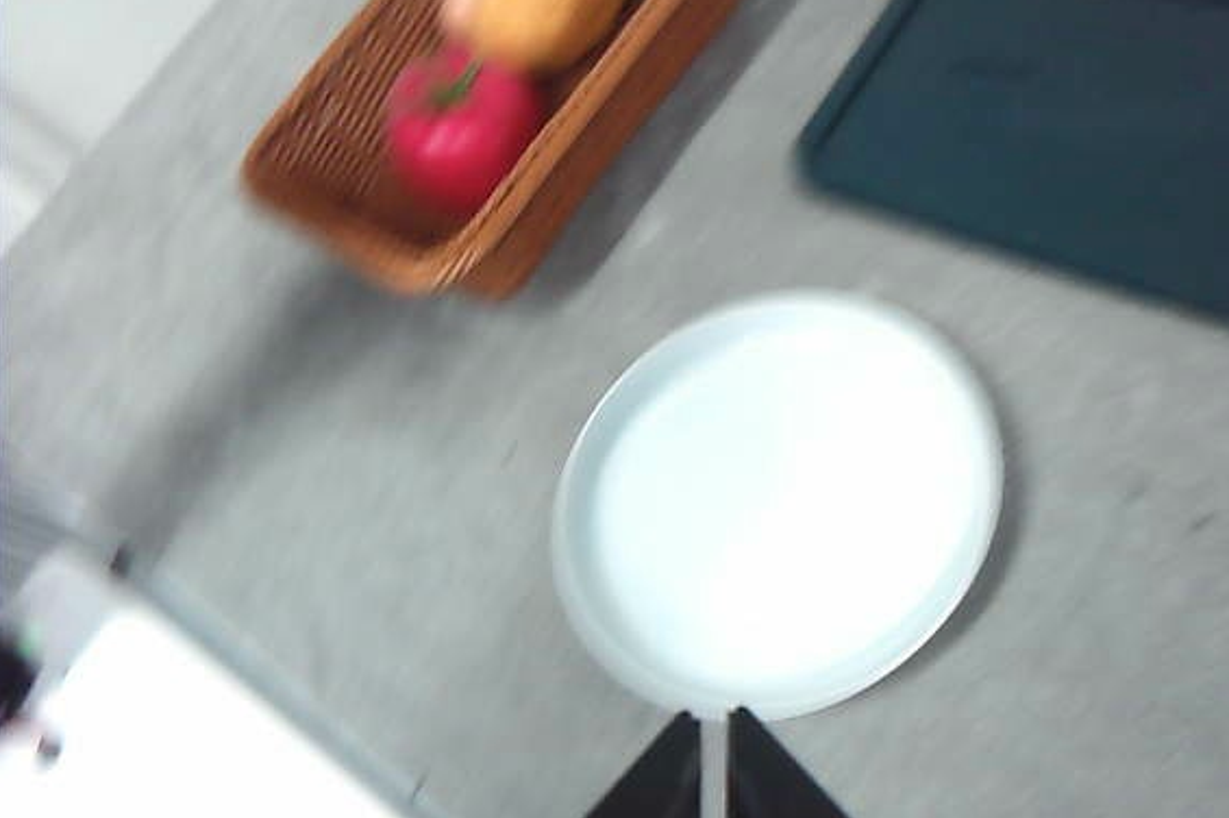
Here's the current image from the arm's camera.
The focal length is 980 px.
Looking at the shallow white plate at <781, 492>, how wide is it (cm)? About 18.8 centimetres.
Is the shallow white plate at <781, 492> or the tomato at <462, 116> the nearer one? The shallow white plate.
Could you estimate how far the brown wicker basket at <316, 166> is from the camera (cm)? About 55.2 centimetres.
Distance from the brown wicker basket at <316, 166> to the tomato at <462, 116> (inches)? About 5.0 inches.
